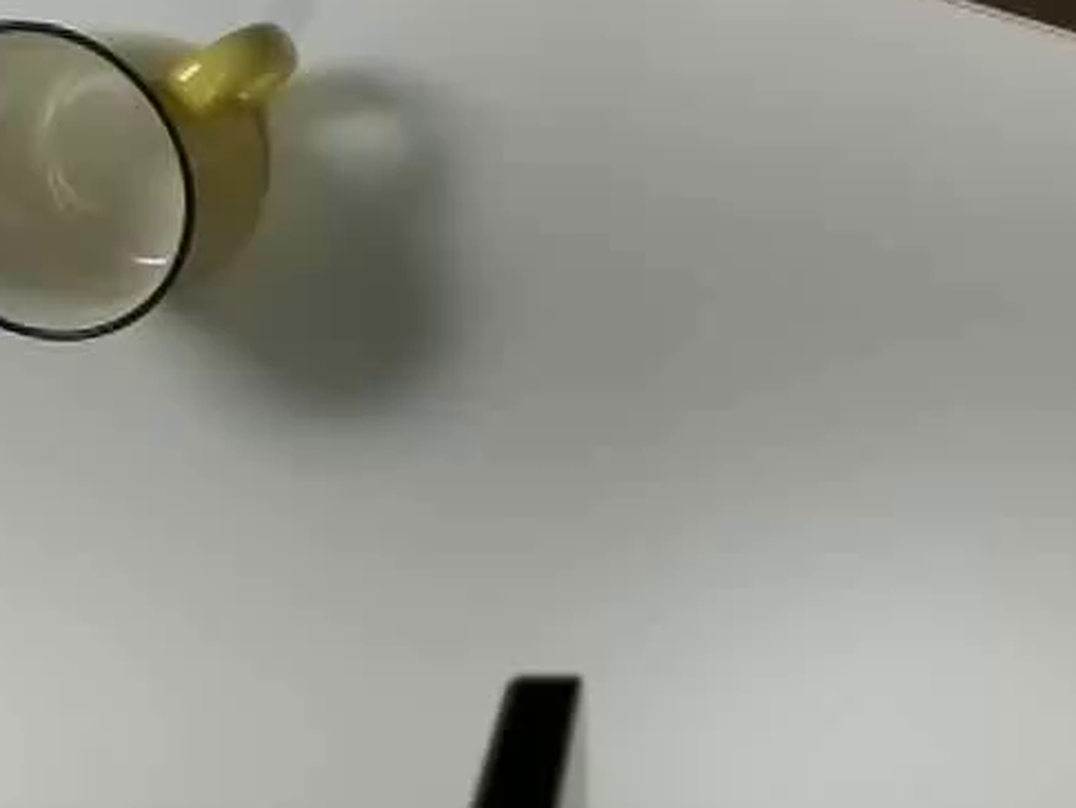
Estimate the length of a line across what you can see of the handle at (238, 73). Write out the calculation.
Real size ≈ 4.3 cm
Edges: (179, 103), (294, 45)
Size in pixels = √((294 − 179)² + (103 − 45)²) = 129 px
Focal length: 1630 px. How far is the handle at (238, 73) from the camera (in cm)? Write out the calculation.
Distance from the camera = focal length × real size / size in pixels = 1630 × 4.3 / 129 = 54.3 cm
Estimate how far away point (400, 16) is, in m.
0.567
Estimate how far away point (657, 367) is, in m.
0.603
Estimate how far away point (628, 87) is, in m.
0.570
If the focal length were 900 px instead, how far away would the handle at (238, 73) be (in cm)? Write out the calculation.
Distance from the camera = focal length × real size / size in pixels = 900 × 4.3 / 129 = 30.0 cm
